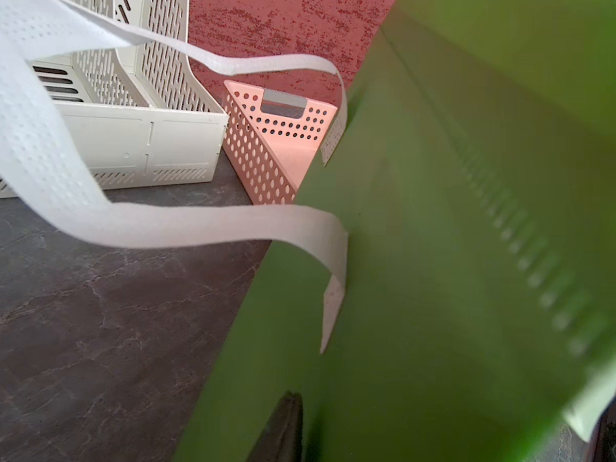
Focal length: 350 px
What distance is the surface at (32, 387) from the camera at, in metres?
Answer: 0.243
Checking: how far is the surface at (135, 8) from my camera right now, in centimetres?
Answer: 51.4
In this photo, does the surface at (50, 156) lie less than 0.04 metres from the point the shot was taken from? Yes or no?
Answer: no
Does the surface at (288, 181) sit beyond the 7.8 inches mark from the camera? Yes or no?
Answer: yes
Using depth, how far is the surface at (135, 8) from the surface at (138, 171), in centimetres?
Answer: 27.7
